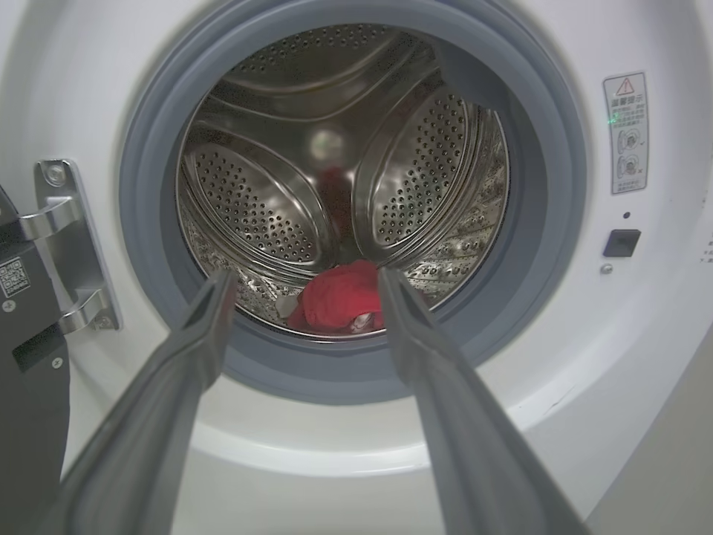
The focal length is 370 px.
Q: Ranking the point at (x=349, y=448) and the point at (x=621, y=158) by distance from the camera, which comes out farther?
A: Depth comparison of the point at (x=349, y=448) and the point at (x=621, y=158): the farther is the point at (x=349, y=448).
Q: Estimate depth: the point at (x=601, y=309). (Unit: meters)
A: The depth of the point at (x=601, y=309) is 0.33 m.
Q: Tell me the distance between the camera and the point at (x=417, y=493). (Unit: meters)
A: The distance from the camera to the point at (x=417, y=493) is 0.41 m.
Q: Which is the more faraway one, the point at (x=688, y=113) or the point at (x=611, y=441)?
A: Of the point at (x=688, y=113) and the point at (x=611, y=441), the one sitting further away is the point at (x=611, y=441).
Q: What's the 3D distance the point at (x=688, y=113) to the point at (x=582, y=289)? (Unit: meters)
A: Measured in 3D, the distance from the point at (x=688, y=113) to the point at (x=582, y=289) is 0.14 m.
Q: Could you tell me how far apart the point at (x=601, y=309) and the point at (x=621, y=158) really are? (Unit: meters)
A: The distance from the point at (x=601, y=309) to the point at (x=621, y=158) is 0.13 m.
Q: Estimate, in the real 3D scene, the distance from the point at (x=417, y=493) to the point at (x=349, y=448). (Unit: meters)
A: In the real scene, the point at (x=417, y=493) and the point at (x=349, y=448) are separated by 0.09 m, point to point.
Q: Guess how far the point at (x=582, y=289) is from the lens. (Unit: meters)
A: From the viewpoint of this photo, the point at (x=582, y=289) is 0.32 m away.
